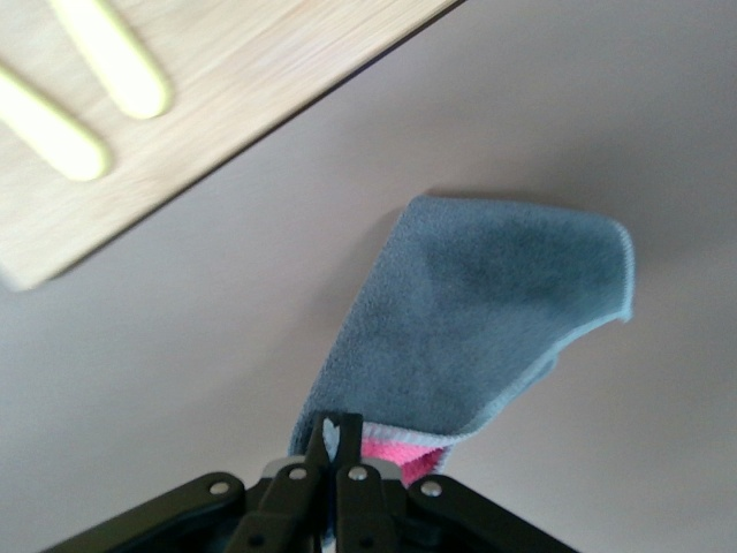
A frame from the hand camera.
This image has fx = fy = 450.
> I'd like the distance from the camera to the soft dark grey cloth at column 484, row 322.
It's roughly 23.5 centimetres from the lens.
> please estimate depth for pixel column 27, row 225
About 23.8 centimetres from the camera.
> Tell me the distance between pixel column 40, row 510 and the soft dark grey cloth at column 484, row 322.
Looks like 35.1 centimetres.
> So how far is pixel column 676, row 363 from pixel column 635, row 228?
9.7 centimetres
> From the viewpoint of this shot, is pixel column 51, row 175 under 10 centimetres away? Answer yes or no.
no
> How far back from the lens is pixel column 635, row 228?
Estimated at 24.5 centimetres.
